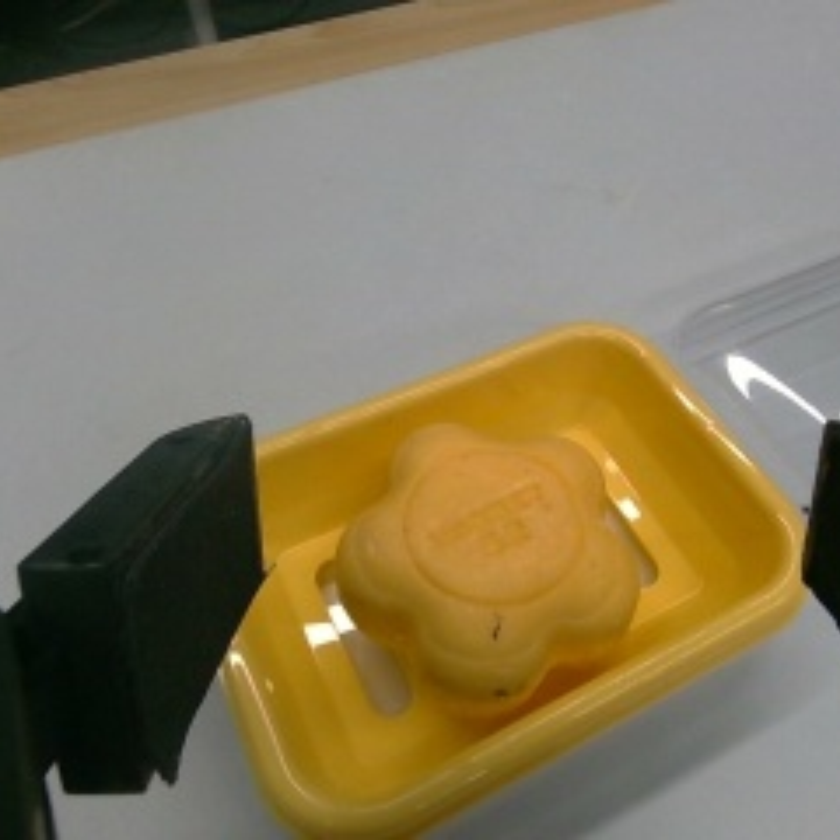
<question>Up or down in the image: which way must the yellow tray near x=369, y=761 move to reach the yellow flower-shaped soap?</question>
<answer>Up</answer>
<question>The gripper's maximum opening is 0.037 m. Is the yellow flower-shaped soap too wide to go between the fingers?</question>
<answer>Yes</answer>
